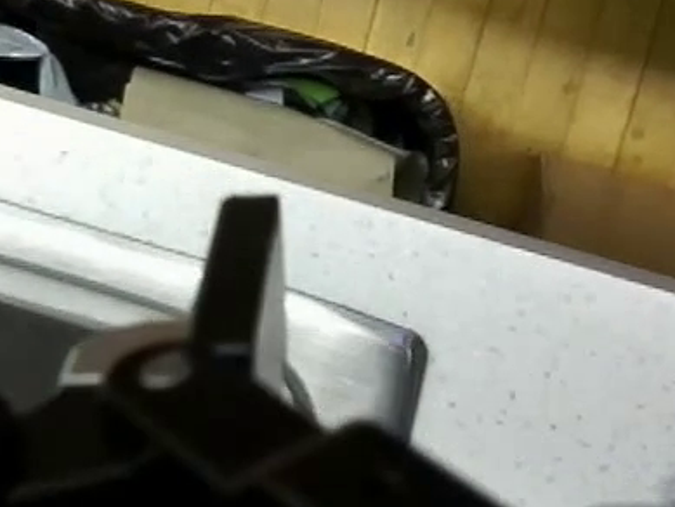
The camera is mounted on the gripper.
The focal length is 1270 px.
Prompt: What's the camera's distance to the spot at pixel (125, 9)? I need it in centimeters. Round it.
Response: About 87 centimeters.

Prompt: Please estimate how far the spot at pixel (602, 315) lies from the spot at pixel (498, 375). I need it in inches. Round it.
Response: Roughly 2 inches.

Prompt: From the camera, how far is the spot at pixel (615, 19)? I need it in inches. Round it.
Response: It's 52 inches away.

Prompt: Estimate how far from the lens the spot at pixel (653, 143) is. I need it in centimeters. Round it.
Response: 133 centimeters.

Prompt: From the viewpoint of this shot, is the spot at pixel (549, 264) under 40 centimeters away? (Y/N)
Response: N

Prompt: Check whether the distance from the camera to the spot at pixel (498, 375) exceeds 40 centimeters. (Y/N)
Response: Y

